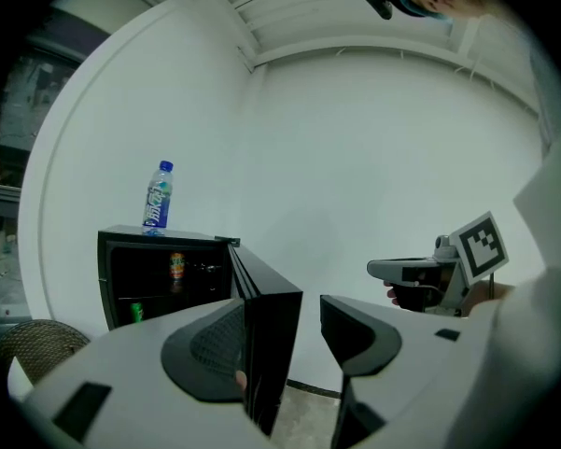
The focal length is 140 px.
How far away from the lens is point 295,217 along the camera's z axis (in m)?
0.755

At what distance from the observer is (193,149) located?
691 mm

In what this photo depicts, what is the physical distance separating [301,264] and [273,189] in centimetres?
45.9

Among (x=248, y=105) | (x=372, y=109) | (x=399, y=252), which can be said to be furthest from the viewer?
(x=248, y=105)

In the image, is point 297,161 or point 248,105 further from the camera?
point 248,105

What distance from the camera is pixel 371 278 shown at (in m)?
0.580

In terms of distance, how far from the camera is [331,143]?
2.335 ft

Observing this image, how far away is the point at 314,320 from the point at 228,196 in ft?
3.005

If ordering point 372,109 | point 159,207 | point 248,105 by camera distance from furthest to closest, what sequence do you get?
1. point 248,105
2. point 372,109
3. point 159,207

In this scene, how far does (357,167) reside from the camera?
650 mm

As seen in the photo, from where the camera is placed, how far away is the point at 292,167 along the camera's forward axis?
2.590 ft

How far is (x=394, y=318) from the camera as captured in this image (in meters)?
0.058

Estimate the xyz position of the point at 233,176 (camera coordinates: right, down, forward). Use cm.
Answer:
(-32.1, -32.9, 91.3)

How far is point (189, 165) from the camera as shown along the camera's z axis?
26.94 inches

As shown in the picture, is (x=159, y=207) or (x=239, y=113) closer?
(x=159, y=207)

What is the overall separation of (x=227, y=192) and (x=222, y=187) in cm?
5.5

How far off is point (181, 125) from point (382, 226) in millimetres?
1173

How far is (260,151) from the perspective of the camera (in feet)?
2.910

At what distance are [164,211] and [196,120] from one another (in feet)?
2.328

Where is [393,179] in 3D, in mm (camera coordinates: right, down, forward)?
(563, -225, 575)

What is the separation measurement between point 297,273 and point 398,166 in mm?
774

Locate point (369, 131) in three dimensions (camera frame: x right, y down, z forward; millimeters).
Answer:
(501, -529, 633)
